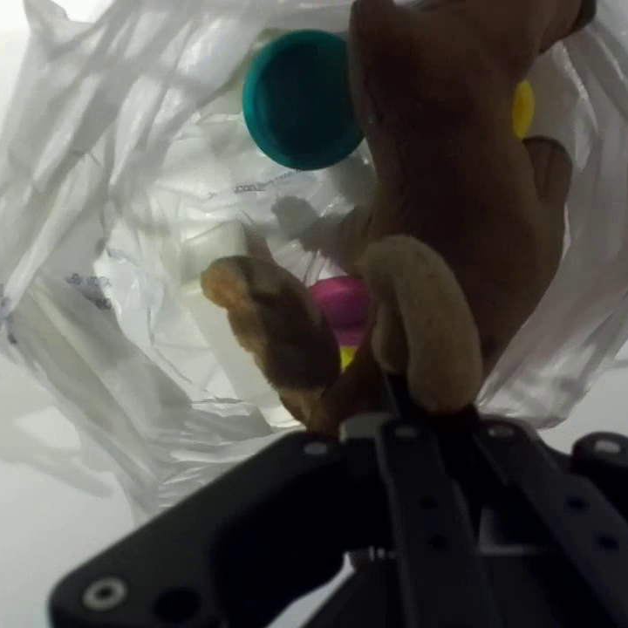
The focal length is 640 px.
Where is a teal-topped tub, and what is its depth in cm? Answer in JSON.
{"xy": [303, 101], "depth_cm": 23.4}
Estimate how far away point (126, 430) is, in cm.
30.4
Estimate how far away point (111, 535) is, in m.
0.429
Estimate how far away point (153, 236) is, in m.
0.312
